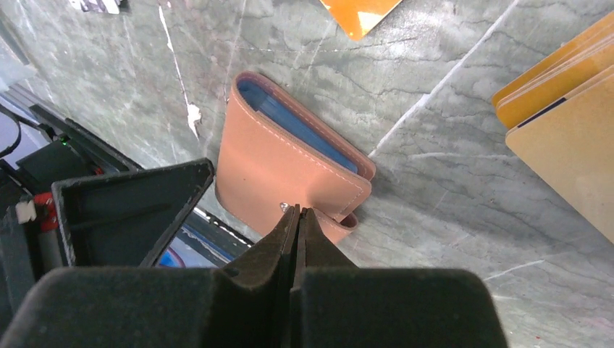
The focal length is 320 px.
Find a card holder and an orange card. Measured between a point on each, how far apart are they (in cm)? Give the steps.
Card holder: pixel (280, 173), depth ≈ 14.2 cm
Orange card: pixel (359, 14), depth ≈ 9.4 cm
Offset across the image ≈ 5.6 cm
Depth offset = 14.2 - 9.4 = 4.8 cm
Distance = √(offset across the image² + depth offset²) = √(5.6² + 4.8²) = 7.4 cm
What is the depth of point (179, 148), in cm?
24.8
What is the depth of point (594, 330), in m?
0.126
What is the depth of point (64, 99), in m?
0.344
